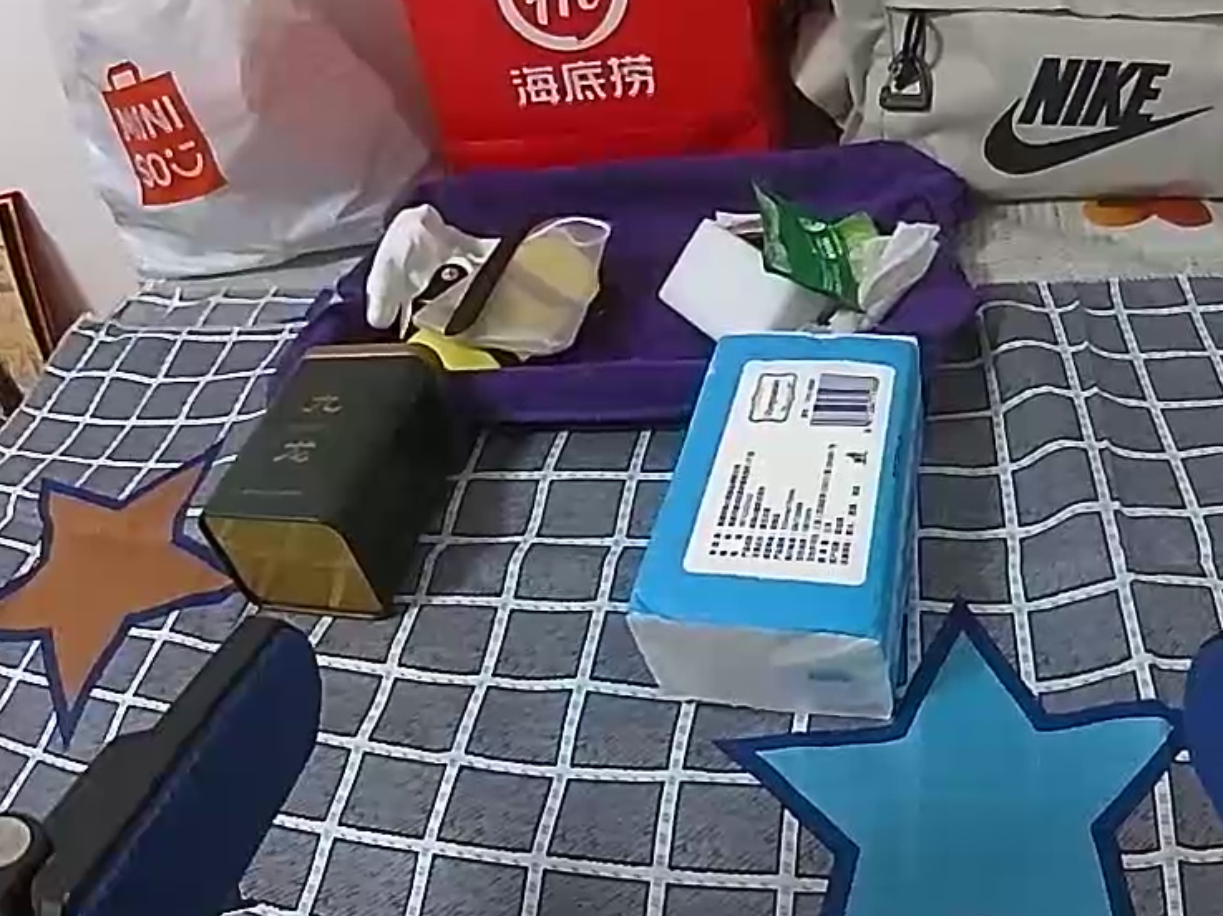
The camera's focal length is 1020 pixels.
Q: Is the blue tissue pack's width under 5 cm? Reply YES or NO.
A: NO
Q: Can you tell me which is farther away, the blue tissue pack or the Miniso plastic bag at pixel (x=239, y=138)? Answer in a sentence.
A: The Miniso plastic bag lies farther out.
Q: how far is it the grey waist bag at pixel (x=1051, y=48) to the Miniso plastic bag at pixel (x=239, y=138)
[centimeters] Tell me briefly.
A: ~50.2 cm
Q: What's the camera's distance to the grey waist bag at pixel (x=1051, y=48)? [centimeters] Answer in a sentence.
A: It's 57.1 cm away.
